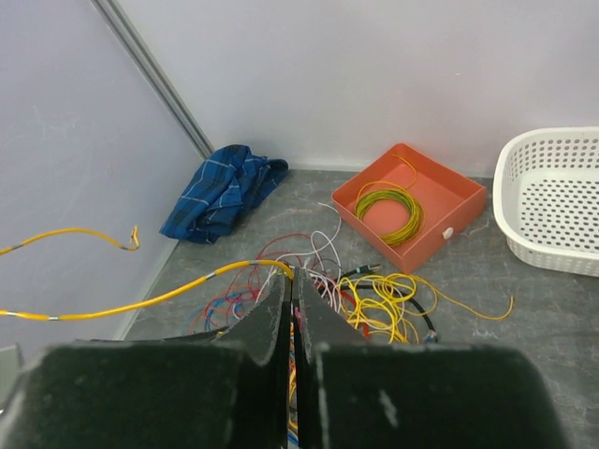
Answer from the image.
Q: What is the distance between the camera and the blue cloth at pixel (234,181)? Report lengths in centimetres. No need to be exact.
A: 79 cm
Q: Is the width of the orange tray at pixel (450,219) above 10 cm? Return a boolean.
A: True
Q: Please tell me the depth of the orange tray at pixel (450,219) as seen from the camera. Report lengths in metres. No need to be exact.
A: 0.58 m
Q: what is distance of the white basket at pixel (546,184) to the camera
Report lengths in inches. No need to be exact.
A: 24 in
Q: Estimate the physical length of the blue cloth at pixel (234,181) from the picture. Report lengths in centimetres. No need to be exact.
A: 24 cm
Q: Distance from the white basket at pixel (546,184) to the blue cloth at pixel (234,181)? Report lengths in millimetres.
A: 585 mm
